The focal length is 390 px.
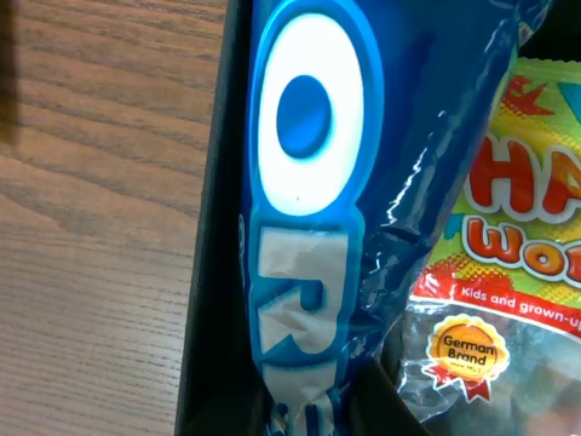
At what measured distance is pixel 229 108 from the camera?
9.8cm

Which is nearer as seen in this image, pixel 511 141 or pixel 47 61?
pixel 511 141

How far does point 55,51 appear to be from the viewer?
161mm

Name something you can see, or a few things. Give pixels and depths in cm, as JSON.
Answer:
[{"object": "blue snack packet", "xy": [312, 159], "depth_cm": 6.7}, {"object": "colourful gummy packet", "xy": [567, 244], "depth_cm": 11.3}]

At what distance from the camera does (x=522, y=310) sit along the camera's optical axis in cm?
11.9

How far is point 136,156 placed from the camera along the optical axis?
0.160 meters

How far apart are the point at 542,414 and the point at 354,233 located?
0.336 feet

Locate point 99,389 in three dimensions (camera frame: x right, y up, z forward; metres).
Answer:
(-0.083, -0.074, 0.172)

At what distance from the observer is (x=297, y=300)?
7.1 cm

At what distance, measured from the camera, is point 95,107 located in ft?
0.526

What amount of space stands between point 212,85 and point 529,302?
0.440 ft

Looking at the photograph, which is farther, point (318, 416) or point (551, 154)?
point (551, 154)

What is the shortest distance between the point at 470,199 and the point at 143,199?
0.401 feet

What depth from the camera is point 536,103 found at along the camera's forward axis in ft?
0.384

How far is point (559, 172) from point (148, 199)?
0.479 feet

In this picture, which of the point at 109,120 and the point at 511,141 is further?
the point at 109,120

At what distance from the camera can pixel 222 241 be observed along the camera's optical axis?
0.104 meters

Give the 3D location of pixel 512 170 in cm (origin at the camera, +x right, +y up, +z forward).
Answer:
(6.8, 1.5, 11.7)
